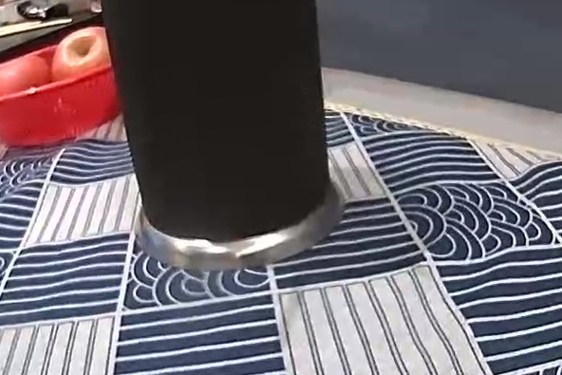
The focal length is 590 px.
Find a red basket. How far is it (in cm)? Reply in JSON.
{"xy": [59, 110], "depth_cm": 43.7}
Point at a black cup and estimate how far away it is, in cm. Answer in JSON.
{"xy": [212, 25], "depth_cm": 23.4}
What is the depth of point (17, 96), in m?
0.41
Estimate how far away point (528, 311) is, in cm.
24.1
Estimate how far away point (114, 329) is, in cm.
25.5
